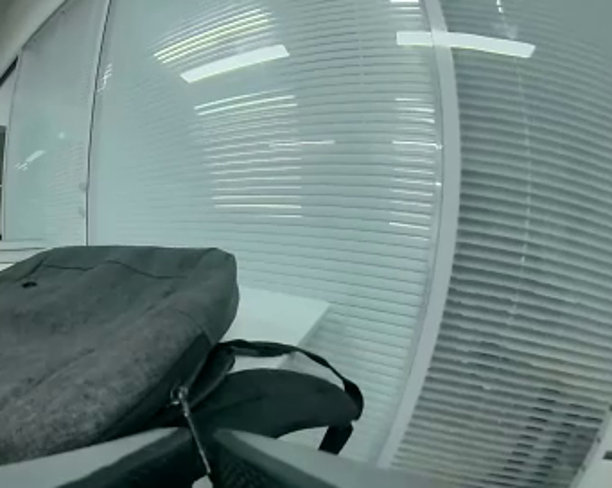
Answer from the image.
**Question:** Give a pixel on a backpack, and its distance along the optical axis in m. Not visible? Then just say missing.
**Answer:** <42, 352>, 0.103 meters

